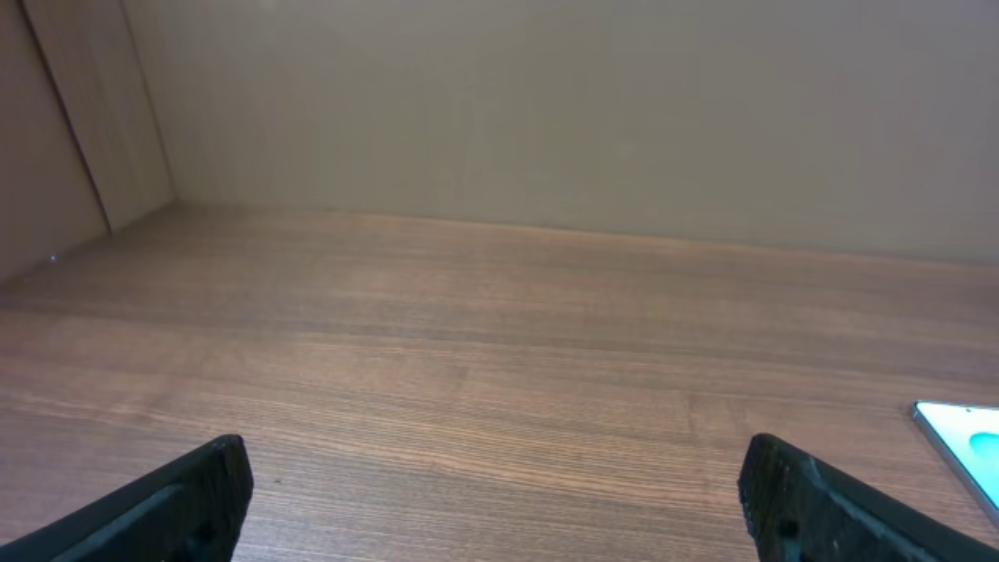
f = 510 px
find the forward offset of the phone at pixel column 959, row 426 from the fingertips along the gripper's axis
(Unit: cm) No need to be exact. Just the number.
19

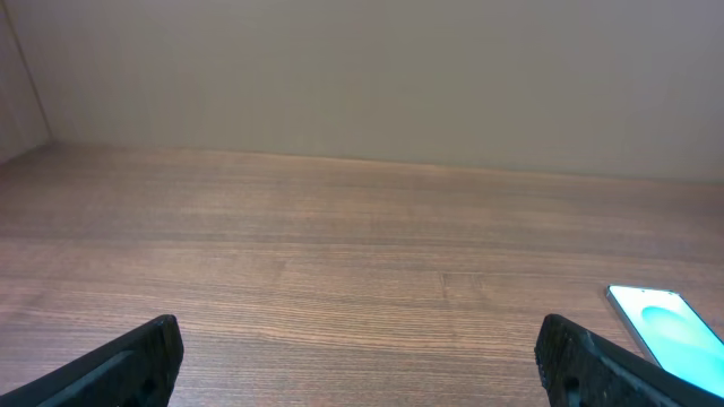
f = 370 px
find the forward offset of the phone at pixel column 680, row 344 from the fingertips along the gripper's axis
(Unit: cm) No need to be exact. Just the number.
16

